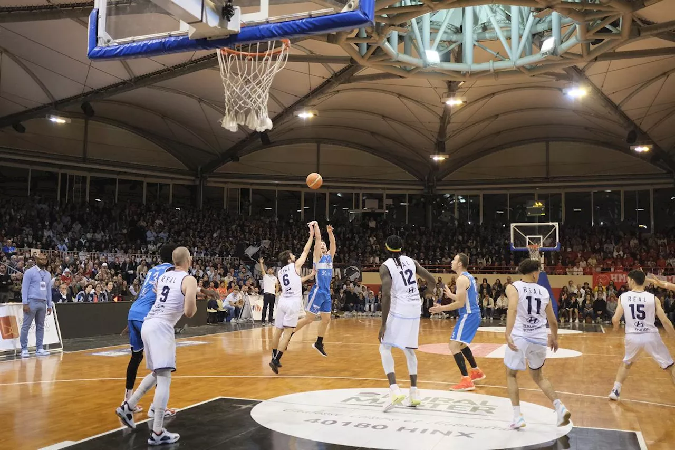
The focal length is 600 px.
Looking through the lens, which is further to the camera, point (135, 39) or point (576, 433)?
point (135, 39)

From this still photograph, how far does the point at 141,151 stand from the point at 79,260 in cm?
944

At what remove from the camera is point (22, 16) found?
1552 cm

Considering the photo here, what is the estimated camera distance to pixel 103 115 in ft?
90.5

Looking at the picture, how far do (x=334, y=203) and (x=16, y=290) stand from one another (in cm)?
2133

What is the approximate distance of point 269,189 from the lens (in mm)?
34219

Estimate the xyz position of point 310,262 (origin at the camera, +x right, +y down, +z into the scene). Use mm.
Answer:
(-1338, 1844, 29750)

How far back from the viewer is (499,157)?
32.5 meters

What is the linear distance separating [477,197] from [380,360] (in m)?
25.3

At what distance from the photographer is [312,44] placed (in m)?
18.4

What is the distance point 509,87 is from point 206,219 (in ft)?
53.6

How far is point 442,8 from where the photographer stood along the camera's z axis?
13062 millimetres

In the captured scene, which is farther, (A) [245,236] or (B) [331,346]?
(A) [245,236]

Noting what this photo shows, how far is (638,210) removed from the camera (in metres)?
32.3

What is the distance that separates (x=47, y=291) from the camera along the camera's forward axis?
1126cm

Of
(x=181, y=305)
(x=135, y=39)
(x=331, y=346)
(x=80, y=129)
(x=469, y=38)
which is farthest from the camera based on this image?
(x=80, y=129)

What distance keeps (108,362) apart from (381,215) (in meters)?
25.5

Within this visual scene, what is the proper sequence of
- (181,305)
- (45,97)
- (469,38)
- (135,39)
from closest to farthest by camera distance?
1. (181,305)
2. (135,39)
3. (469,38)
4. (45,97)

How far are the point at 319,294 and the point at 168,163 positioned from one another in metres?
22.2

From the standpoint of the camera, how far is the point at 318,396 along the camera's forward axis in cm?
734

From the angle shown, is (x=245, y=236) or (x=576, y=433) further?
(x=245, y=236)

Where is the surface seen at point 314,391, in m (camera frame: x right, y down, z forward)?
(-0.29, 2.13, 7.75)

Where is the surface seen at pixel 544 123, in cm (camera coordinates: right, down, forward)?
(977, -480, 2850)
